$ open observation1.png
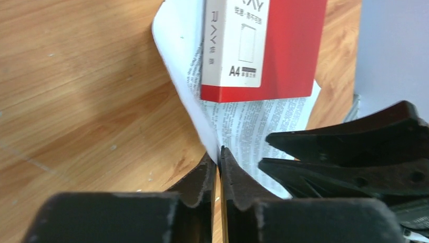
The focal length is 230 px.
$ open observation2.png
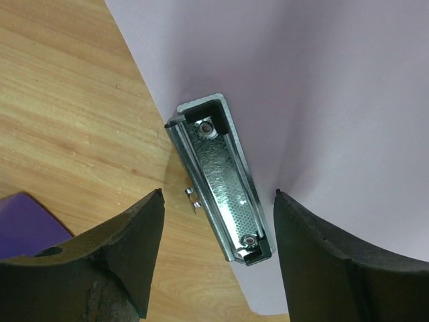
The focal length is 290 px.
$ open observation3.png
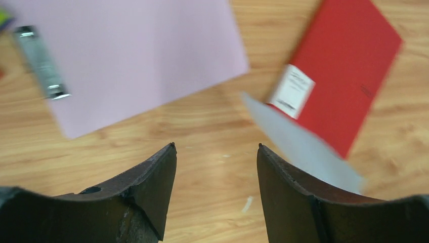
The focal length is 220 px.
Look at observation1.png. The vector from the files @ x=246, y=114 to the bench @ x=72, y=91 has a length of 0.161 metres.
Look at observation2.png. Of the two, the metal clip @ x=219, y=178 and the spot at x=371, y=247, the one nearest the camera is the spot at x=371, y=247.
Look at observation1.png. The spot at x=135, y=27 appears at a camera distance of 0.138 metres.
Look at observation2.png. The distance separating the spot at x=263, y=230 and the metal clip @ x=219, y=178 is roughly 0.040 metres.
